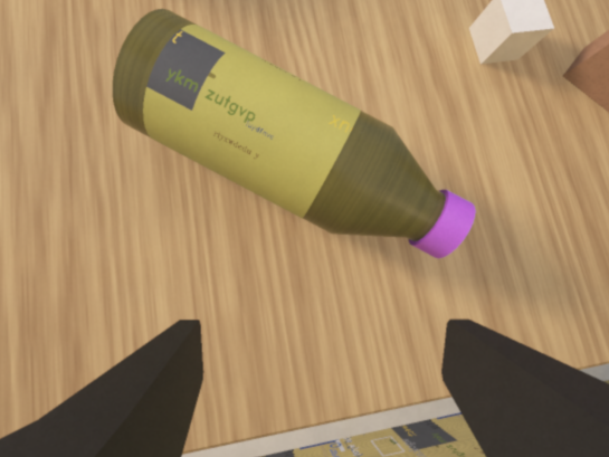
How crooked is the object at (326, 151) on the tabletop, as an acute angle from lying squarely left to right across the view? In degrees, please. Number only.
27
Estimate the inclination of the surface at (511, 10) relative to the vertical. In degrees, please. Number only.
89
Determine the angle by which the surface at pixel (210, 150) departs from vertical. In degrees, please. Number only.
27
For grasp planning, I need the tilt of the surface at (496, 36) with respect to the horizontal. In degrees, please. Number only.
90
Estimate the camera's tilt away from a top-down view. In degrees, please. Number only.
13
